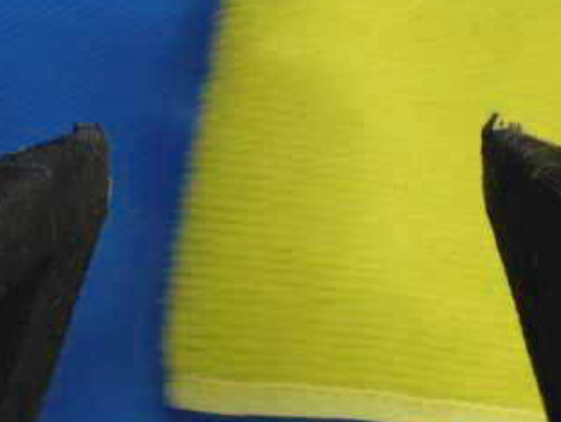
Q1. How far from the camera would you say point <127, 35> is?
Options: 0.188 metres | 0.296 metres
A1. 0.188 metres

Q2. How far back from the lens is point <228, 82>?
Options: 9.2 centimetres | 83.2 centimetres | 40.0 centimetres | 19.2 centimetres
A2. 19.2 centimetres

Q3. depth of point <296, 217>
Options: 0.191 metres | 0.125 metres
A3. 0.191 metres

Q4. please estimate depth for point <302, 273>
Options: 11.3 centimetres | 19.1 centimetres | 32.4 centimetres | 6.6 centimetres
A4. 19.1 centimetres

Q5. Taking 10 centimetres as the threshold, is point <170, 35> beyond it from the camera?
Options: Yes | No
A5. Yes

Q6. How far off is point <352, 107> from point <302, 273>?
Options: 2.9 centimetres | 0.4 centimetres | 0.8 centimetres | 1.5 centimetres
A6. 2.9 centimetres

